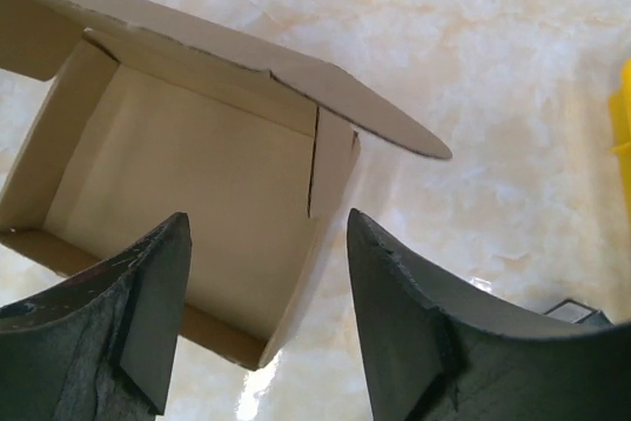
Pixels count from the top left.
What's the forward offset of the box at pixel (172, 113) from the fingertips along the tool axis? around 9.2 in
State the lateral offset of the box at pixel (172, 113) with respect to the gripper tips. 3.9 in left
